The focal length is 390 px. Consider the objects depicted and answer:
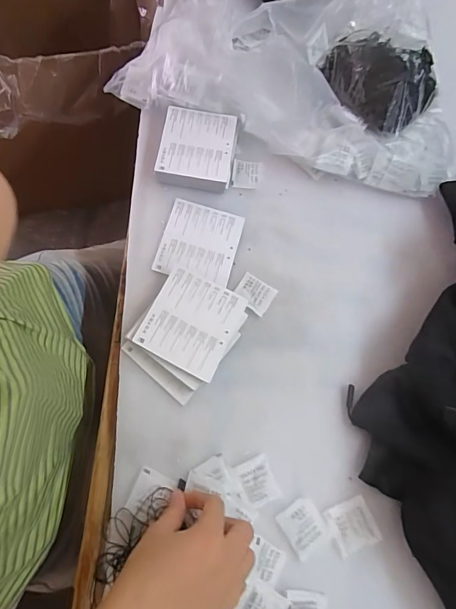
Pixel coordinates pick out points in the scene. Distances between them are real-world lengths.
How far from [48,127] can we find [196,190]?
86.4 cm

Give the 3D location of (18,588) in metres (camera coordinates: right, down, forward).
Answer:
(-0.209, 0.271, 0.386)

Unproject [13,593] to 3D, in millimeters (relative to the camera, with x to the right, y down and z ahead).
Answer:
(-213, 275, 383)

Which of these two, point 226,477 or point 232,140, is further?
point 232,140

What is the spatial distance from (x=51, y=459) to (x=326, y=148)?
18.39 inches

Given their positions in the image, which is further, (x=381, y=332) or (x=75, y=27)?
(x=75, y=27)

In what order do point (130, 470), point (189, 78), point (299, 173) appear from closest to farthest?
1. point (130, 470)
2. point (189, 78)
3. point (299, 173)

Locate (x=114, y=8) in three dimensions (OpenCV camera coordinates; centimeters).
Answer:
(-31.8, -82.5, 96.2)

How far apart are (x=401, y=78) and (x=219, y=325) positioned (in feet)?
1.217

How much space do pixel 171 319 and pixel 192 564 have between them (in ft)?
0.683

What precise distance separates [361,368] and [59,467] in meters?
0.340

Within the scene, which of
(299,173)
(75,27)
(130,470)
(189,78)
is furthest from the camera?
(75,27)

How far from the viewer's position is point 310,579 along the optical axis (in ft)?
1.334

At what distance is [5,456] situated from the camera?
32.0 centimetres

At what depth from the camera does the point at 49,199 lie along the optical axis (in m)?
1.202

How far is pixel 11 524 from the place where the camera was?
34.7 cm

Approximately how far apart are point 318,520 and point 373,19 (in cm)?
60.9

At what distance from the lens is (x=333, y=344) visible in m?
0.467

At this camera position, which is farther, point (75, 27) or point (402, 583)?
point (75, 27)

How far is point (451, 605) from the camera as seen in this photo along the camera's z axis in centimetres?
41.9

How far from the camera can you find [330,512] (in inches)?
16.72

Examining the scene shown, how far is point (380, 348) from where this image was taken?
0.475 m

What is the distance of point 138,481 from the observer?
39.2 centimetres
